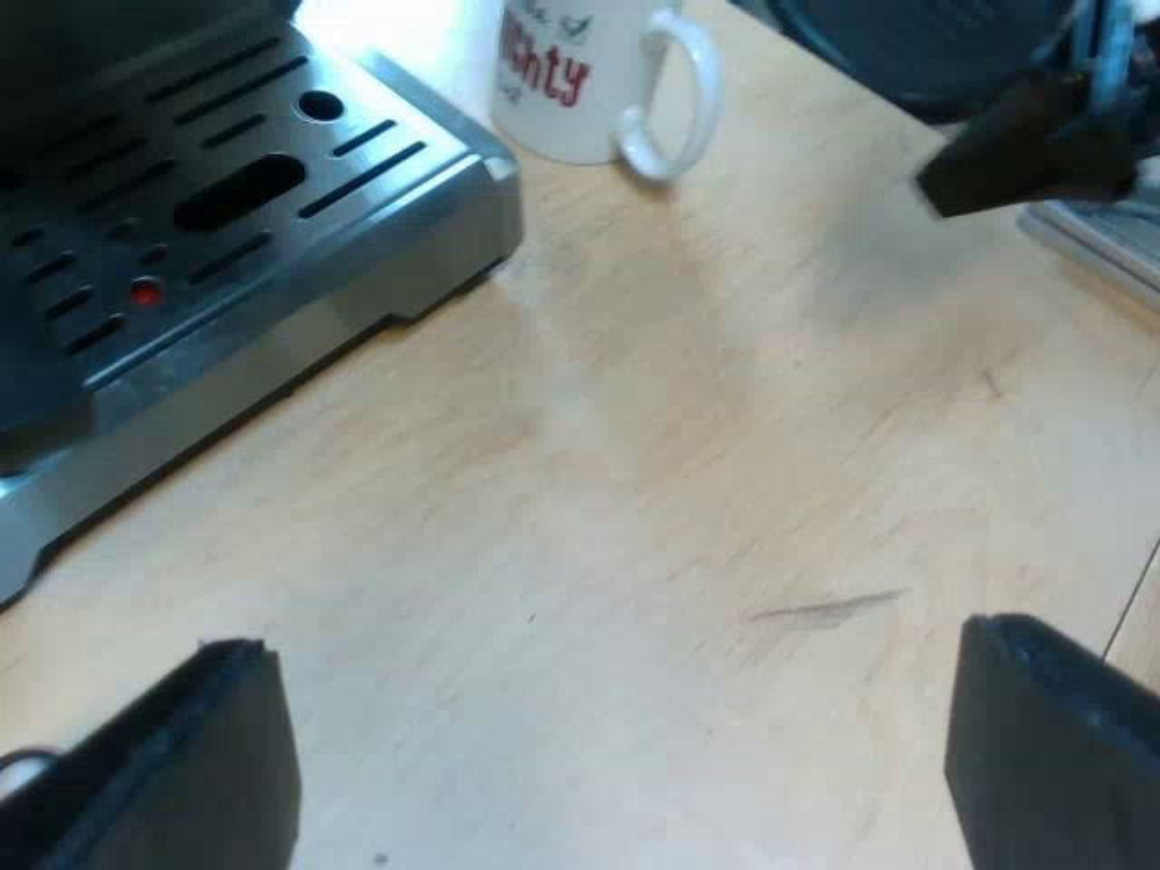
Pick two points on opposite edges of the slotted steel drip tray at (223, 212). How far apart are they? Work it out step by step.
True size ~ 13.1 cm
Opposite edges: (65, 102), (268, 396)
Apparent size = sqrt((268 - 65)**2 + (396 - 102)**2) = 357 px
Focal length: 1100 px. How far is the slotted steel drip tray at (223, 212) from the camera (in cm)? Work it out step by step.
Distance from the camera = focal length * true size / apparent size = 1100 * 13.1 / 357 = 40.4 cm
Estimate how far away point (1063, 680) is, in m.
0.097
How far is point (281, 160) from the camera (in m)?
0.409
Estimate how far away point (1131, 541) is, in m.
0.466
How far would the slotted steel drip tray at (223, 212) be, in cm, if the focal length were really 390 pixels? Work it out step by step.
Distance from the camera = focal length * true size / apparent size = 390 * 13.1 / 357 = 14.3 cm
